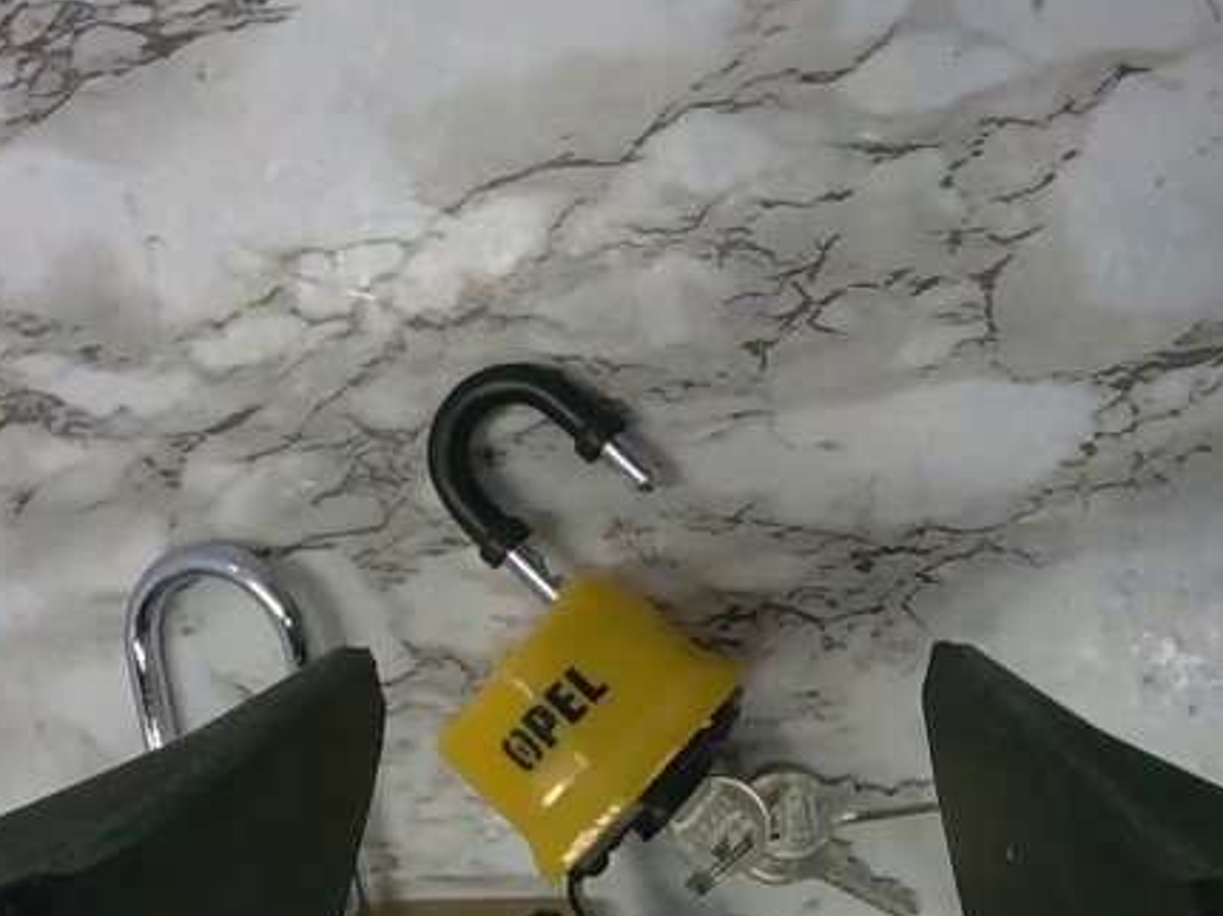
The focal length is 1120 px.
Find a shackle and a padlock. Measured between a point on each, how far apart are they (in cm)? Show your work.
Shackle: pixel (553, 393), depth: about 20.4 cm
Padlock: pixel (590, 735), depth: about 19.3 cm
Difference across the image: about 6.1 cm
Depth difference = 20.4 - 19.3 = 1.1 cm
Total distance = sqrt(difference across the image^2 + depth difference^2) = sqrt(6.1^2 + 1.1^2) = 6.2 cm
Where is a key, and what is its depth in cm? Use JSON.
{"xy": [723, 823], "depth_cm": 20.8}
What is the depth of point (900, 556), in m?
0.207
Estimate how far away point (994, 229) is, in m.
0.192
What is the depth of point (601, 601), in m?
0.197
